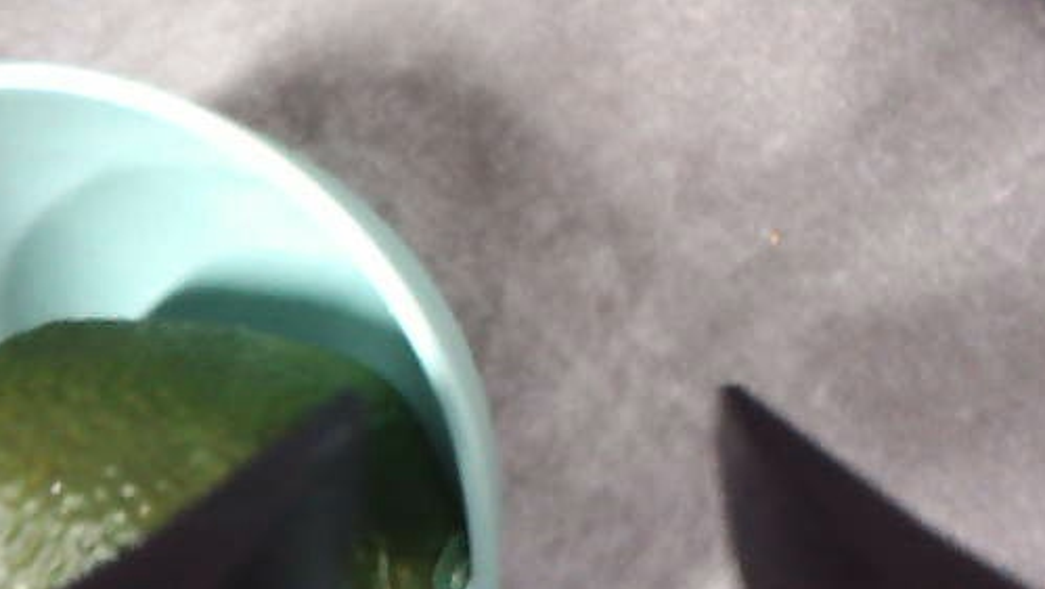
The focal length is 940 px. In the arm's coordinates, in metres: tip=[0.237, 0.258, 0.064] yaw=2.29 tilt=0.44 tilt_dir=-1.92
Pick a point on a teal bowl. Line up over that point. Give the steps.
Teal bowl: pixel (28, 195)
Where the gripper would land: (590, 367)
Gap right in the picture ≈ -0.087 m
Gap up in the picture ≈ 0.028 m
Picture right, in the arm's axes = (cos(yaw), sin(yaw)) = (cos(2.29), sin(2.29)) = (-0.659, 0.752)
Picture up, in the arm's axes = (-sin(yaw), cos(yaw)) = (-0.752, -0.659)
Move = gap right · picture right + gap up · picture up = -0.087 · (-0.659, 0.752) + 0.028 · (-0.752, -0.659) = (0.036, -0.084) m
New position = tip + move = (0.237, 0.258) + (0.036, -0.084) = (0.273, 0.174) m
Length of the move = √(0.036² + (-0.084)²) = 0.091 m
Lined up before moving (within 0.02 m)? 0.091 ≥ 0.02, so no
